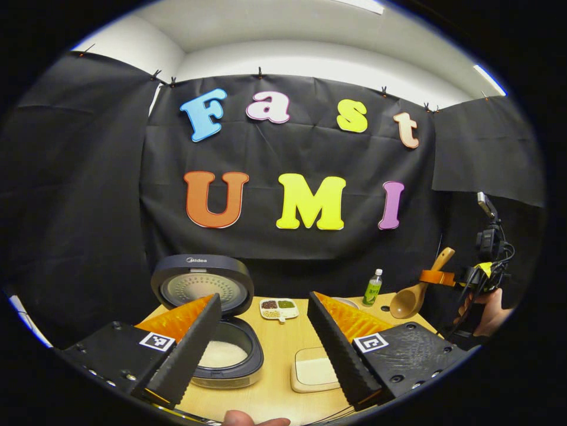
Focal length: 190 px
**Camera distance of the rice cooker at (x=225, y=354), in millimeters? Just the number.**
337

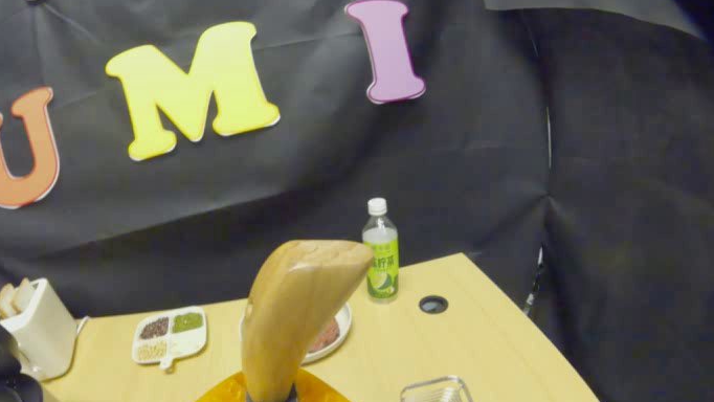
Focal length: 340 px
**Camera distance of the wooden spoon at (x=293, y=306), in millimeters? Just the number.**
87

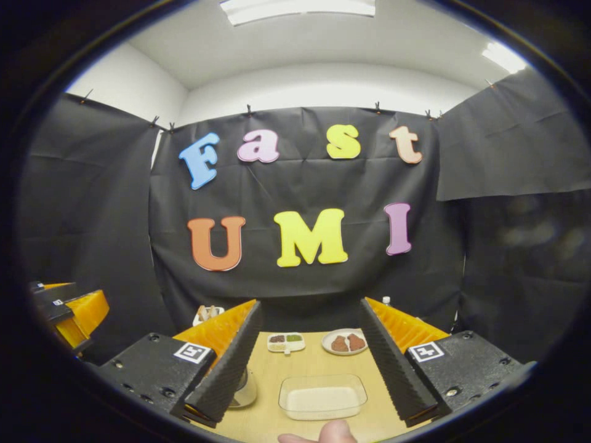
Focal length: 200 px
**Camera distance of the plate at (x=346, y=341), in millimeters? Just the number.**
669

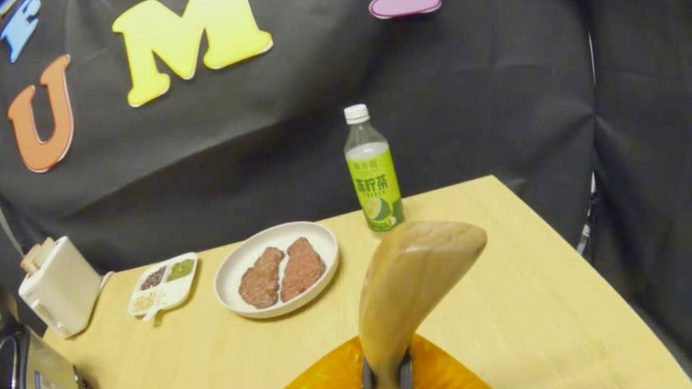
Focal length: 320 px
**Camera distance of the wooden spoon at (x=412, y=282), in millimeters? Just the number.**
88

